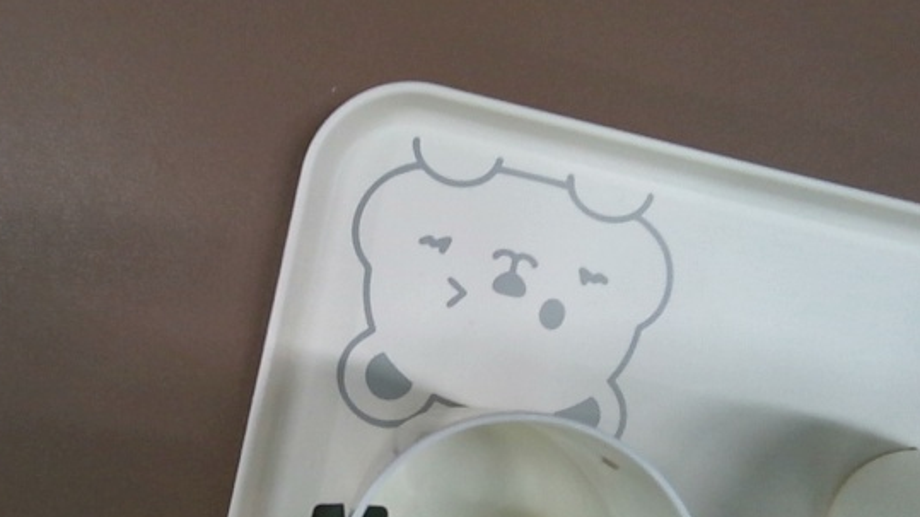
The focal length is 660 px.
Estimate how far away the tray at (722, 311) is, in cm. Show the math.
Real size ~ 20.0 cm
Opposite edges: (268, 334), (864, 462)
Size in the image = sqrt((864 - 268)**2 + (462 - 334)**2) = 610 px
Depth = focal length * real size / size in the image = 660 * 20.0 / 610 = 21.6 cm
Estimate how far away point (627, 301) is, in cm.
21.1
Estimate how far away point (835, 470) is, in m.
0.218
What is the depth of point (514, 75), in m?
0.209
